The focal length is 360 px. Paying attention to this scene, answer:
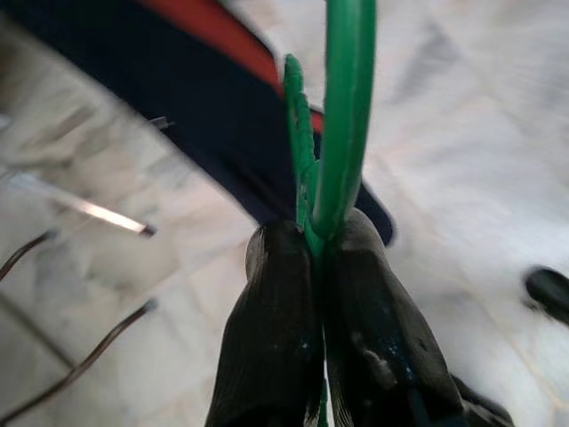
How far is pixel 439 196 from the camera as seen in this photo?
0.83 metres

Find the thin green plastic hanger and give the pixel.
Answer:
(343,115)

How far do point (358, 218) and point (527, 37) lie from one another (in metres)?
1.04

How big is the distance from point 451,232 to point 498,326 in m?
0.21

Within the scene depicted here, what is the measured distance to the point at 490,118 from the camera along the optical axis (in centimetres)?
84.0

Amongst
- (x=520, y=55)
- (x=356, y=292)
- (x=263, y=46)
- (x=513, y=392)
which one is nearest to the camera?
(x=356, y=292)

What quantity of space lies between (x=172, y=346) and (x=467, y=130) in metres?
0.91

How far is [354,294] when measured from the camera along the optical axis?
61 millimetres

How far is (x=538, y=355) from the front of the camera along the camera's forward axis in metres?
0.68

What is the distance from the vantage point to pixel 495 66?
85.7cm

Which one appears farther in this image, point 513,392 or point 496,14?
point 496,14

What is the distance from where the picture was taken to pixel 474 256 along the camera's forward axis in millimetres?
770

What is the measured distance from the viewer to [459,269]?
0.77 metres

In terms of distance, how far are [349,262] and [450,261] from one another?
0.80 metres

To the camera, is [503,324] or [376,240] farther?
[503,324]

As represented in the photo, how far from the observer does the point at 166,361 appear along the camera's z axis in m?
0.93

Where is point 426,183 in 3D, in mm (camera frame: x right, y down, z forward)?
(324, -69, 845)

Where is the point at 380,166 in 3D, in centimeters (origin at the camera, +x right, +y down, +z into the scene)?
(22.5, -11.3, 87.9)
